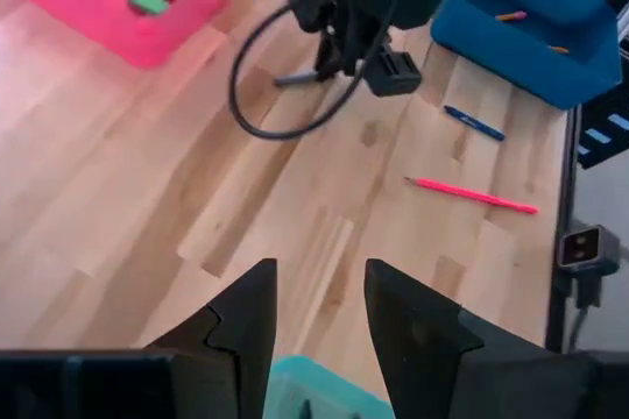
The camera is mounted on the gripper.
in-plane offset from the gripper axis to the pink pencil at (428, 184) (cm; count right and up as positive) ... 14.0, -5.8
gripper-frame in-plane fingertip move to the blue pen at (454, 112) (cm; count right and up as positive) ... 19.6, 1.3
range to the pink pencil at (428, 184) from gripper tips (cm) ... 34.7
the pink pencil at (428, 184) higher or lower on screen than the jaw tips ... higher
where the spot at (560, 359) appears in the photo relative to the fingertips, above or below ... below
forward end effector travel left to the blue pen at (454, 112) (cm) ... 40.1
